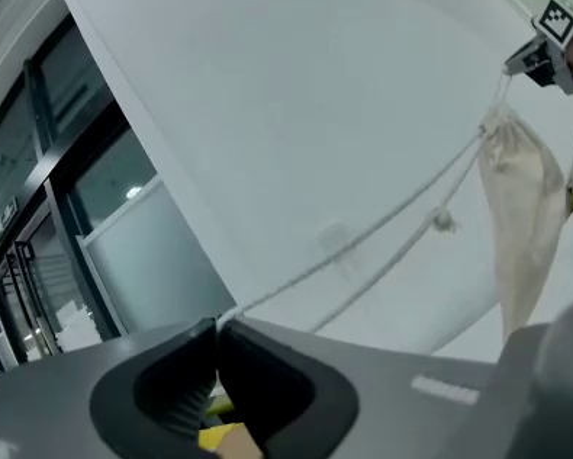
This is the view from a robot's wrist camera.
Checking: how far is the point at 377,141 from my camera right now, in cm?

About 71.8 centimetres.

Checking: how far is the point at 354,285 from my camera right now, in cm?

About 73.1 centimetres.

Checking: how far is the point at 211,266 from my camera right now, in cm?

About 107.0 centimetres.

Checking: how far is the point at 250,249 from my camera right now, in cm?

About 72.1 centimetres.

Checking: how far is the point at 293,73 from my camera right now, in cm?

About 71.0 centimetres.

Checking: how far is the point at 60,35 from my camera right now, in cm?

About 105.2 centimetres.

